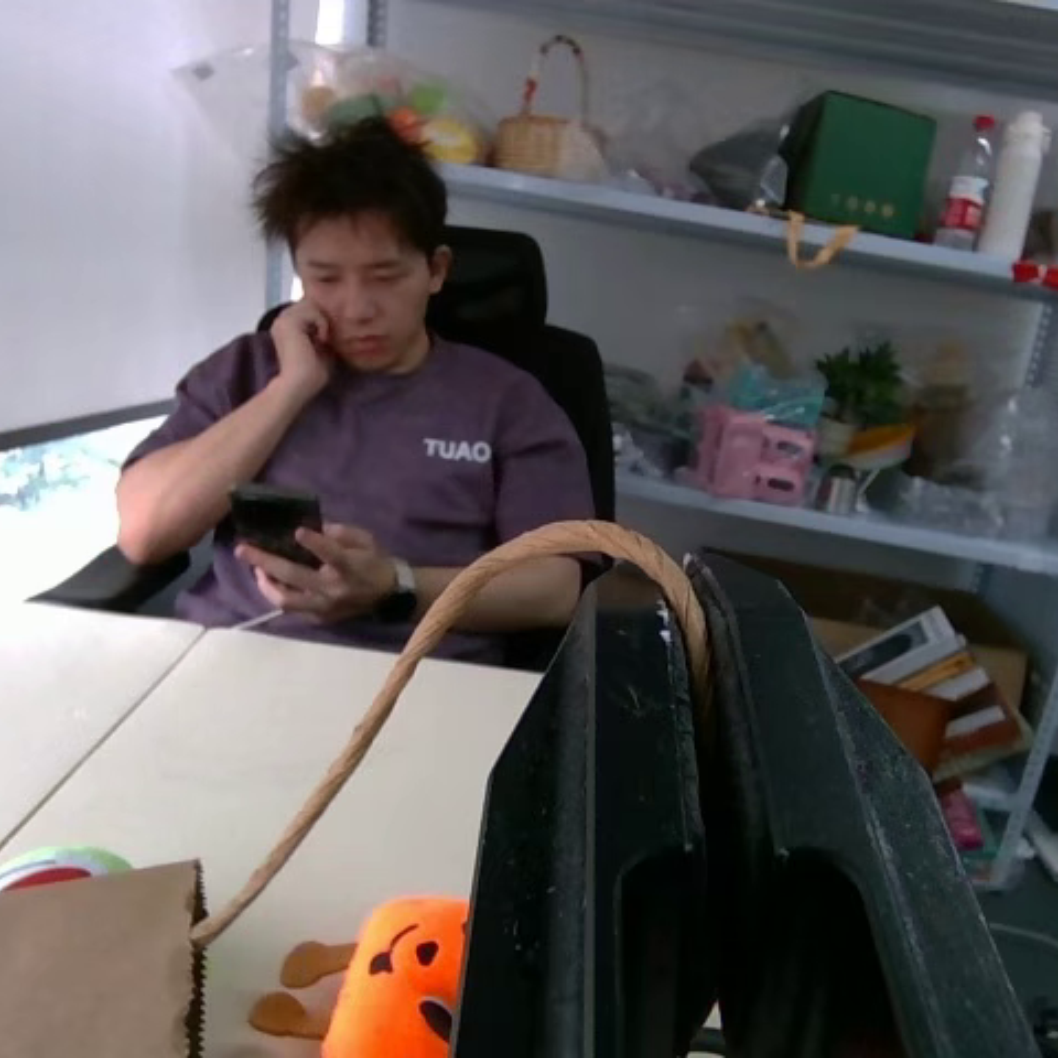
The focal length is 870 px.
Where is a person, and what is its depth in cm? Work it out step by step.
Location: (373, 441)
Edges: (117, 511), (443, 340)
Size in pixels = √((443 − 117)² + (511 − 340)²) = 368 px
Real size ≈ 42.3 cm
Distance = focal length × real size ÷ size in pixels = 870 × 42.3 ÷ 368 = 100.0 cm
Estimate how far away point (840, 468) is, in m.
1.611
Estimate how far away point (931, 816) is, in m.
0.066
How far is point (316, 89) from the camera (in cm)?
143.6
